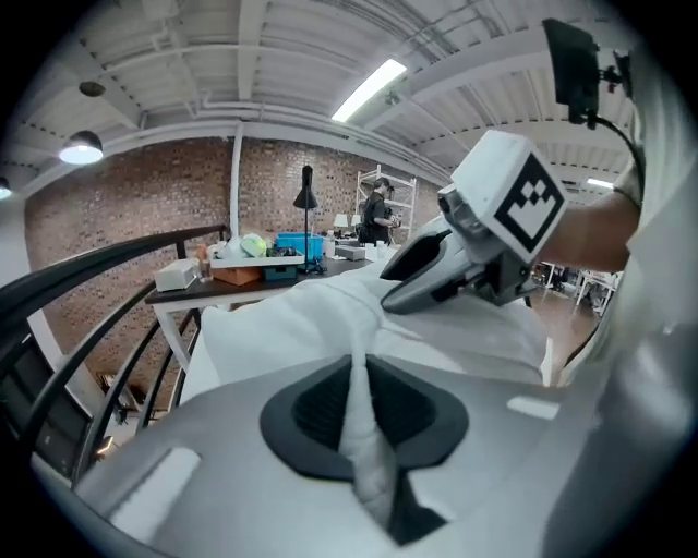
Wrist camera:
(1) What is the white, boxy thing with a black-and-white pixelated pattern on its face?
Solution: It's a marker cube mounted on another gripper.
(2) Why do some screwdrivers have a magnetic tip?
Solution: The magnet holds steel screws on the tip so they're easier to place and less likely to drop.
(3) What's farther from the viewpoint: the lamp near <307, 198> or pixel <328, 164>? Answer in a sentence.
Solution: Pixel <328, 164> is the more distant one.
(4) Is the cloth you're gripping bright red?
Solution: No, the cloth in your gripper is white.
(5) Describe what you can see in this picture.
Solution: Your gripper is pinching a piece of white fabric in a brick-walled room, with another gripper bearing a black-and-white marker nearby, a cluttered table behind, and a person in dark clothes in the background.
